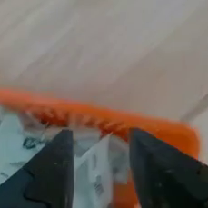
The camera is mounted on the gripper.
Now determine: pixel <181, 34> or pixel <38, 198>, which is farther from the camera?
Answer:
pixel <181, 34>
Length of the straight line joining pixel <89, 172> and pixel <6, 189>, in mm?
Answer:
106 mm
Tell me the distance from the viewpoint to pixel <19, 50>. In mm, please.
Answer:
192 mm
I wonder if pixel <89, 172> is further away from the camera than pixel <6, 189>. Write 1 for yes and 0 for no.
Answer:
1
